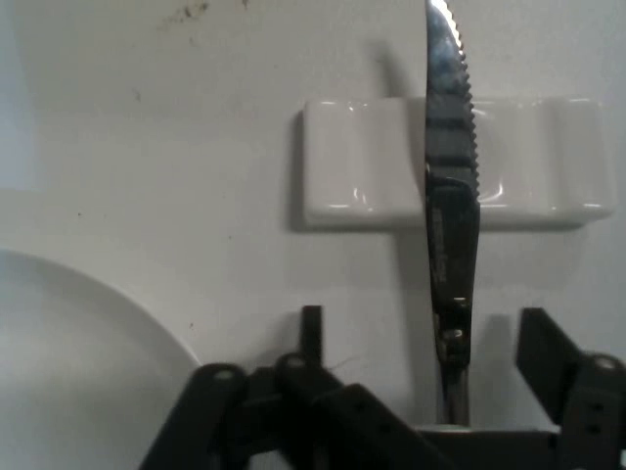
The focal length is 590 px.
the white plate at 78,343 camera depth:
20 cm.
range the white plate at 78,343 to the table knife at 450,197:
13 cm.
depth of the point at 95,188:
21 cm.
